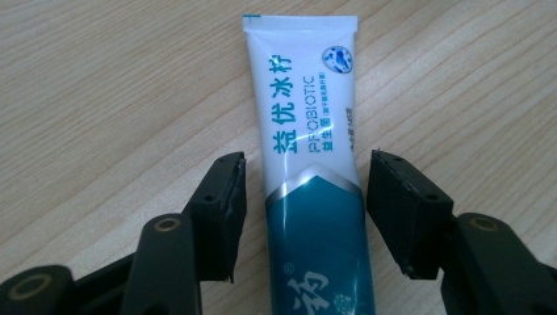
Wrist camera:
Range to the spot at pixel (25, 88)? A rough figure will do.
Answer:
Roughly 13 cm.
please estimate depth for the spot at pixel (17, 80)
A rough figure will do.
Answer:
Roughly 13 cm.
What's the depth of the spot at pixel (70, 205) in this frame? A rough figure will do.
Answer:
Roughly 12 cm.
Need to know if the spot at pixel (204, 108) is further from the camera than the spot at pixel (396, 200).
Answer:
Yes.
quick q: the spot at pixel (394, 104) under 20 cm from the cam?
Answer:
Yes.
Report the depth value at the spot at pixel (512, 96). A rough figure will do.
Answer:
Roughly 12 cm.
